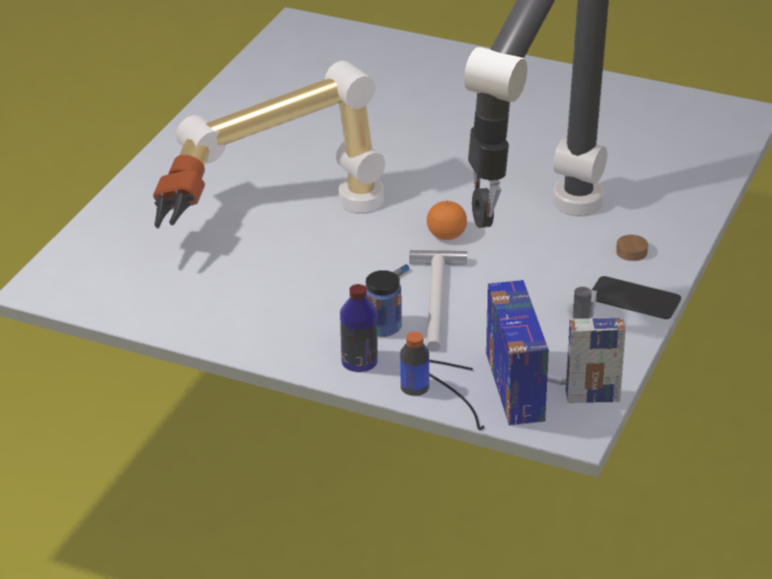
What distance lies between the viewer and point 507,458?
4322 mm

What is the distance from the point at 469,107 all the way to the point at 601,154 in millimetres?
474

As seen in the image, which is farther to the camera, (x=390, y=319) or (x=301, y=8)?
(x=301, y=8)

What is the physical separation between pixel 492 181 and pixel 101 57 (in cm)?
273.7

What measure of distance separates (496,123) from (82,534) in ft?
4.69

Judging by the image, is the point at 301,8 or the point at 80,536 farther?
the point at 301,8

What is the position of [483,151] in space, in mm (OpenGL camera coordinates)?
(167, 235, -3317)

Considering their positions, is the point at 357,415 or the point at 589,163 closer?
the point at 589,163

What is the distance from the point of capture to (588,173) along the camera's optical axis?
376.7 cm

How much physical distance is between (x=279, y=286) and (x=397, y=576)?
0.74 meters

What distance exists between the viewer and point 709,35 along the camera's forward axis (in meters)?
5.89

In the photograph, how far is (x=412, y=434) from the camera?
14.411 feet

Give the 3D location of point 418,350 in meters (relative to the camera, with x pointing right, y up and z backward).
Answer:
(0.055, -0.105, -3.334)

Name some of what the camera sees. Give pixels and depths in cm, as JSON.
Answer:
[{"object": "box", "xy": [516, 352], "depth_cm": 322.2}]

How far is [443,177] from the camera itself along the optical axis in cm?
395.0

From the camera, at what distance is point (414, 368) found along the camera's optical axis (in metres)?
3.34

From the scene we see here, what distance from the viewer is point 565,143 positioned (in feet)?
12.44

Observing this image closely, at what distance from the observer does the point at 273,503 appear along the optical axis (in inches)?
165.81
